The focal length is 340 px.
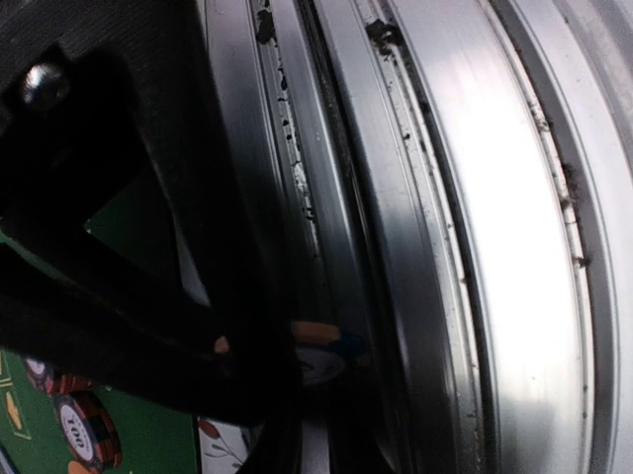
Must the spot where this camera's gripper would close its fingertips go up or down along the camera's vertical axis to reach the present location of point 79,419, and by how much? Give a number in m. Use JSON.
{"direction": "down", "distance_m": 0.022}

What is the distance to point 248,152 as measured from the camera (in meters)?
0.094

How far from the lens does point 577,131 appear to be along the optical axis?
54 millimetres

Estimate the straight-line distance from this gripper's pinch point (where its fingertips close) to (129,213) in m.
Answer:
0.084

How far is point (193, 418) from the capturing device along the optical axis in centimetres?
8.7

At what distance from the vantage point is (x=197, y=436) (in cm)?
8.7

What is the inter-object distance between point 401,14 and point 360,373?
0.289 feet

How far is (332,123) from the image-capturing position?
0.082 meters

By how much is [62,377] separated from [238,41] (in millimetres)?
122

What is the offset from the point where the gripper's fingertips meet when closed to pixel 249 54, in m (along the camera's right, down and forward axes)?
(-0.021, -0.108, 0.002)

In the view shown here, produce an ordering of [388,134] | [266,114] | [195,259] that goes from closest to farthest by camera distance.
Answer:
[195,259], [388,134], [266,114]

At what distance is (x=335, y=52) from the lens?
0.076 metres

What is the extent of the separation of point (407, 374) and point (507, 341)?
2.3 centimetres

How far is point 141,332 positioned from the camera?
5.1cm

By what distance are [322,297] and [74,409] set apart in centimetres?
11.2

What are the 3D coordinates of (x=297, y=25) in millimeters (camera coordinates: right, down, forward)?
(-5, -63, 88)

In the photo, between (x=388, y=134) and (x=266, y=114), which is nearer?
(x=388, y=134)

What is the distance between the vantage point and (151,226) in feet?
0.312

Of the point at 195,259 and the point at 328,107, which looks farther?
the point at 328,107

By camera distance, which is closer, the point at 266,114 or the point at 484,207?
the point at 484,207

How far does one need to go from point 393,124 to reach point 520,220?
3.4 centimetres

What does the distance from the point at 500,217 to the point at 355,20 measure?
60 millimetres

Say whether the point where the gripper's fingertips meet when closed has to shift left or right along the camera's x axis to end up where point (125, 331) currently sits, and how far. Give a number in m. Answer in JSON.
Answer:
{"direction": "left", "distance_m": 0.032}

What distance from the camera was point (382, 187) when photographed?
71 millimetres

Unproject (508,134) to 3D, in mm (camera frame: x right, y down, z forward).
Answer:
(41, -21, 60)

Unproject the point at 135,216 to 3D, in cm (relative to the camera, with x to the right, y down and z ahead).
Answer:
(-5.7, -0.5, 9.8)

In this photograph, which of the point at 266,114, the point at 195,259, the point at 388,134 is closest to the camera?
the point at 195,259
